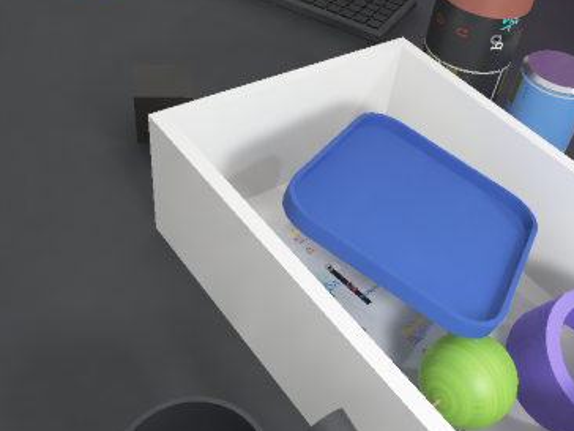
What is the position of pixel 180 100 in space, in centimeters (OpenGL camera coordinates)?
(-9.9, 10.8, -64.0)

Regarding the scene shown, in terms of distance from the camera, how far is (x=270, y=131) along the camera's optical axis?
1.911 feet

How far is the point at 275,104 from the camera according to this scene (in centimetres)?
56.5

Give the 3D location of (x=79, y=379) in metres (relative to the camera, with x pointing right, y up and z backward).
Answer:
(-0.146, -0.116, -0.480)

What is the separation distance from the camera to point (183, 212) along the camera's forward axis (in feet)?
1.709

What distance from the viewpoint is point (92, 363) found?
490 mm

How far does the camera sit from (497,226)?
0.522 meters

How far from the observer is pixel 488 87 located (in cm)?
65.3

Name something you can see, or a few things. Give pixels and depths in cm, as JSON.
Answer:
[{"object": "can", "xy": [552, 95], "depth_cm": 61.9}]

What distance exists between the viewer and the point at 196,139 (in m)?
0.536

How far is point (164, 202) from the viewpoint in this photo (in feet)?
1.800
